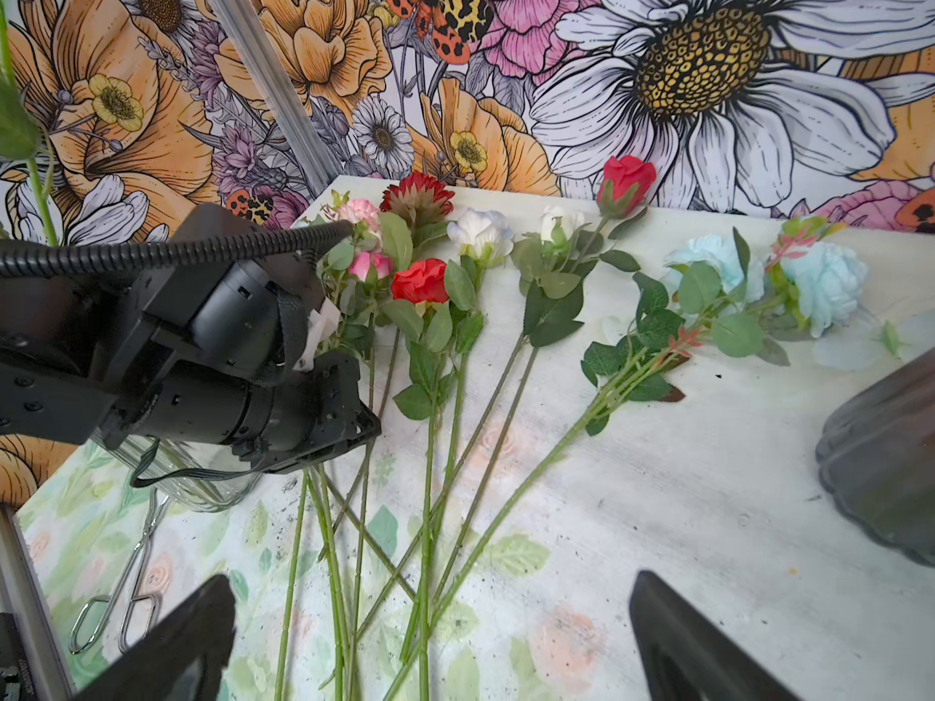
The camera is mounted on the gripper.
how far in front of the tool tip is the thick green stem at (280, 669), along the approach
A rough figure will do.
approximately 116 mm
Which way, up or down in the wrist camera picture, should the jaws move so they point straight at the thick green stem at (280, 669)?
down
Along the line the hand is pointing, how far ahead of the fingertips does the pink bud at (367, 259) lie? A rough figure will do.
approximately 432 mm
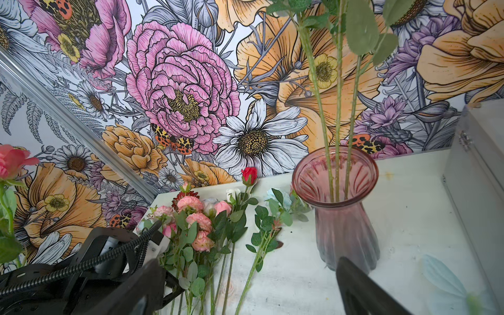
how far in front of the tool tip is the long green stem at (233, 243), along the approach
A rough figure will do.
approximately 275 mm
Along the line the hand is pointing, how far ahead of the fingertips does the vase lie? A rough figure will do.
approximately 121 mm
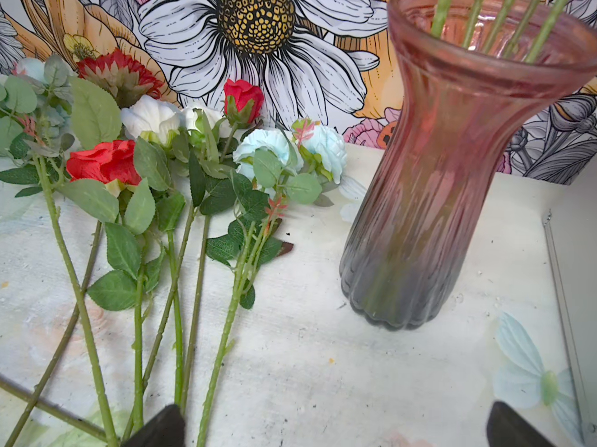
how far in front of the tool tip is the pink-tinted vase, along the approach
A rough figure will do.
approximately 74 mm
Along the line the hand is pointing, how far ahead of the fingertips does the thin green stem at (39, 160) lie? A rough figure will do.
approximately 274 mm
